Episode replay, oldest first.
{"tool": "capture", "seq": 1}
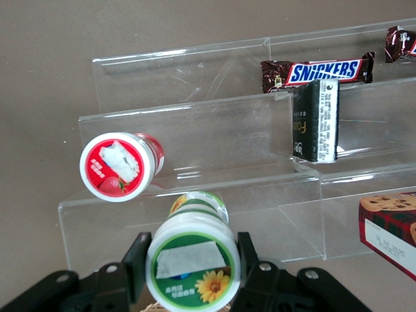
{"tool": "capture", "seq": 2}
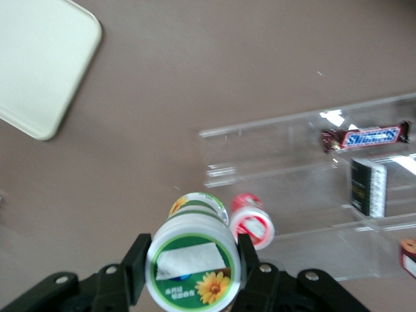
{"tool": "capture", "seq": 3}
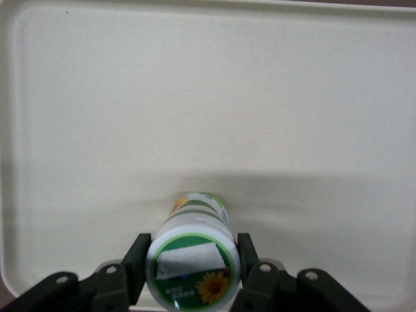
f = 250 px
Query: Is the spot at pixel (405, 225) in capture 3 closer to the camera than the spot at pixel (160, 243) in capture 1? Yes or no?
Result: no
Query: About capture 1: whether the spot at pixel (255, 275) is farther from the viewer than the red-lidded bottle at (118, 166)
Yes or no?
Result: no
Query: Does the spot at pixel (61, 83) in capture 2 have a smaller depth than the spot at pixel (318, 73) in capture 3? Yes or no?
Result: no
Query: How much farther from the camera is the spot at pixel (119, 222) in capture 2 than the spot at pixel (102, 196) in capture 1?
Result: 331 millimeters
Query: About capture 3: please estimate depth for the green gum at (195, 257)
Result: approximately 137 millimeters
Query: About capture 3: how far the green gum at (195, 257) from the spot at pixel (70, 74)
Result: approximately 183 millimeters
